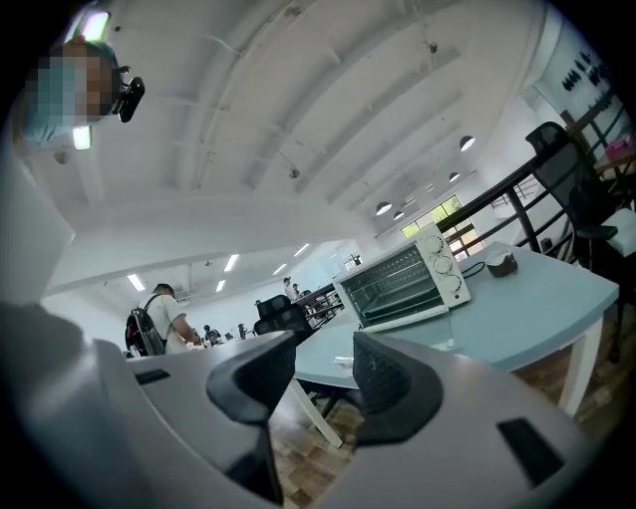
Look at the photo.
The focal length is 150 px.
How distant is point (409,138) from point (339,162)? Use metres.
About 2.20 m apart.

How far is point (359,151) from where the picture was taken? Use metres.
Depth: 3.56 m.

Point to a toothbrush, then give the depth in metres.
I can't answer that: there isn't a toothbrush in the photo.

